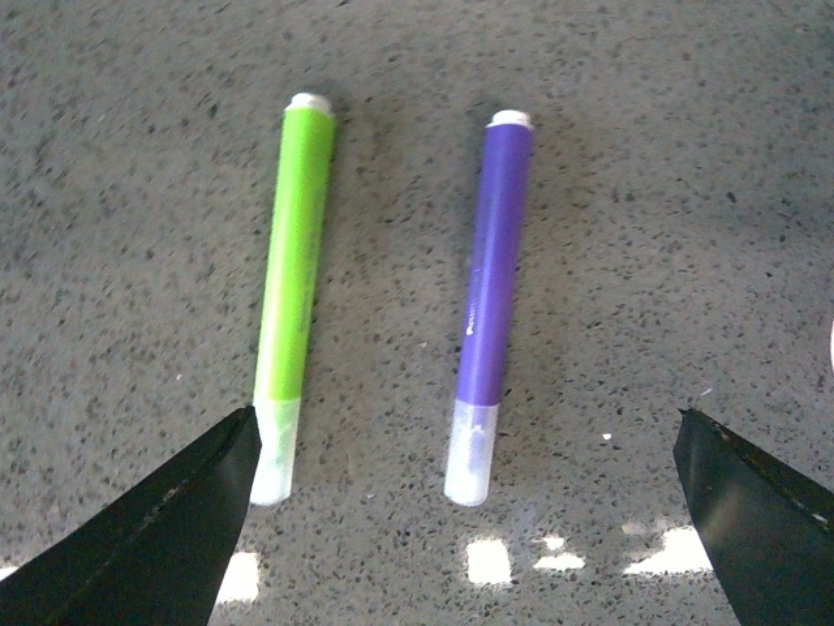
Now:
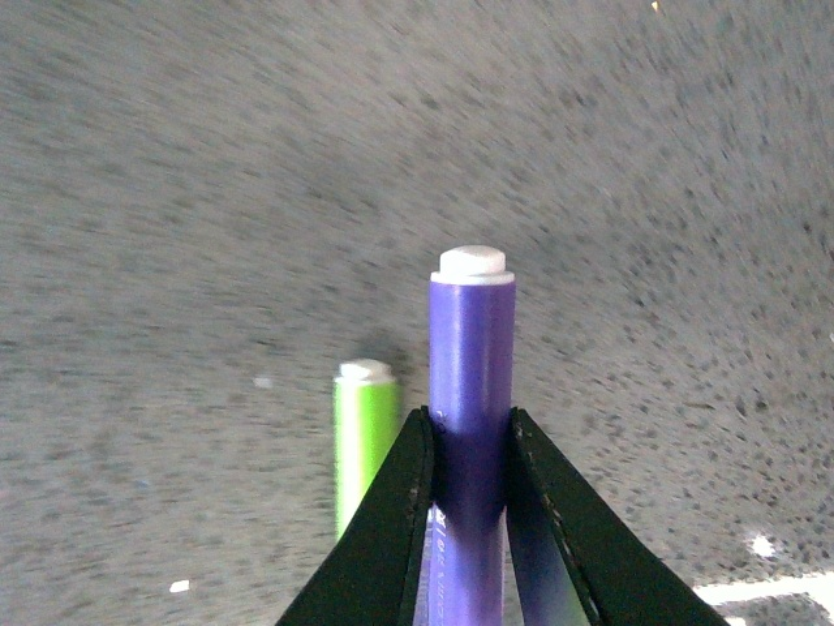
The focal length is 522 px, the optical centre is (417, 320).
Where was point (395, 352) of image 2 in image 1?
[339, 103]
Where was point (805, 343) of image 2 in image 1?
[672, 145]
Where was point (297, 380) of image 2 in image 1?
[245, 115]
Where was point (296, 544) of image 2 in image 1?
[228, 266]
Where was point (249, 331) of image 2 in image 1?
[203, 63]
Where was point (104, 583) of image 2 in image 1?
[36, 285]
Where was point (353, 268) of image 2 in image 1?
[308, 19]
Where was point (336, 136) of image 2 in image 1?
out of view
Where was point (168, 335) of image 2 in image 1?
[121, 55]
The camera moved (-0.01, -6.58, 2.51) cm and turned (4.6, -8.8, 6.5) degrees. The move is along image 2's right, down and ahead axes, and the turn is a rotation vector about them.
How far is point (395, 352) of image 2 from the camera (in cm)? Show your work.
In image 1: (339, 103)
Lens distortion: small
Corrected for the turn = (339, 103) rotated by (-4.6, 8.8, -6.5) degrees = (400, 159)
Parallax in y = 159 - 352 = -193 px
Pixels from centre = 159 - 320 = -161 px
Depth = (focal length * move down - pixels from centre * move ahead) / parallax = (522 * (-6.58) - (-161) * 2.51) / (-193) = (-3434.76 - (-404.11)) / (-193) = -3030.65 / (-193) = 15.7 cm
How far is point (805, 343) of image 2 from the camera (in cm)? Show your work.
In image 1: (672, 145)
Lens distortion: small
Corrected for the turn = (672, 145) rotated by (-4.6, 8.8, -6.5) degrees = (750, 143)
Parallax in y = 143 - 343 = -200 px
Pixels from centre = 143 - 320 = -177 px
Depth = (focal length * move down - pixels from centre * move ahead) / parallax = (522 * (-6.58) - (-177) * 2.51) / (-200) = (-3434.76 - (-444.27)) / (-200) = -2990.49 / (-200) = 15.0 cm
